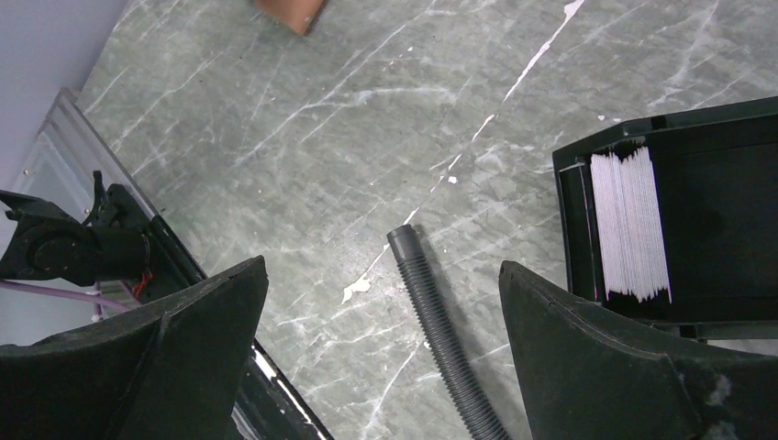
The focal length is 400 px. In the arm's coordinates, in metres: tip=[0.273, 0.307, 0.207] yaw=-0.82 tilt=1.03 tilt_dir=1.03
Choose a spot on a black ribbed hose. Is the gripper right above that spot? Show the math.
Black ribbed hose: at (440, 321)
Going straight down, the gripper lands at: (488, 262)
Offset right in the picture ≈ -0.034 m
Offset up in the picture ≈ -0.047 m
Picture right, in the arm's axes = (cos(yaw), sin(yaw)) = (cos(-0.82), sin(-0.82)) = (0.682, -0.731)
Picture up, in the arm's axes = (-sin(yaw), cos(yaw)) = (0.731, 0.682)
Move = offset right * picture right + offset up * picture up = -0.034 * (0.682, -0.731) + (-0.047) * (0.731, 0.682) = (-0.058, -0.007) m
Target = tip + move = (0.273, 0.307) + (-0.058, -0.007) = (0.215, 0.300) m
Distance to move = sqrt((-0.058)^2 + (-0.007)^2) = 0.058 m
Lined up (within 0.02 m)? 0.058 >= 0.02, so no
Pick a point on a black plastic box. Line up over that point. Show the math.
Black plastic box: at (716, 220)
Going straight down, the gripper lands at: (488, 262)
Offset right in the picture ≈ 0.153 m
Offset up in the picture ≈ 0.027 m
Picture right, in the arm's axes = (cos(yaw), sin(yaw)) = (cos(-0.82), sin(-0.82)) = (0.682, -0.731)
Picture up, in the arm's axes = (-sin(yaw), cos(yaw)) = (0.731, 0.682)
Move = offset right * picture right + offset up * picture up = 0.153 * (0.682, -0.731) + 0.027 * (0.731, 0.682) = (0.124, -0.093) m
Target = tip + move = (0.273, 0.307) + (0.124, -0.093) = (0.397, 0.214) m
Distance to move = sqrt(0.124^2 + (-0.093)^2) = 0.155 m
Lined up before the move (within 0.02 m)? 0.155 >= 0.02, so no
